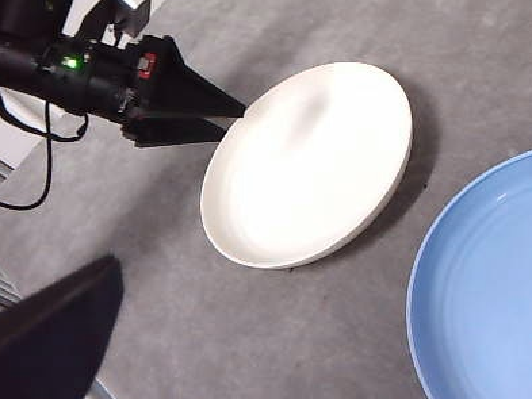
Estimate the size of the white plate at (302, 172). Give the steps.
Real span ≈ 19.1 cm
Edge pixels: (221, 252), (393, 80)
Span in pixels = √((393 − 221)² + (252 − 80)²) = 243 px
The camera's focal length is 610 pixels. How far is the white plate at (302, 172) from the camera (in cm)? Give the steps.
Depth = focal length × real span ÷ span in pixels = 610 × 19.1 ÷ 243 = 47.9 cm
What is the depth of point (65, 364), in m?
0.102
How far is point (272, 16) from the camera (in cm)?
70.2
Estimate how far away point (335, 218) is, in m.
0.461
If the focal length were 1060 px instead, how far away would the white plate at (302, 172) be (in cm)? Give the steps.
Depth = focal length × real span ÷ span in pixels = 1060 × 19.1 ÷ 243 = 83.3 cm
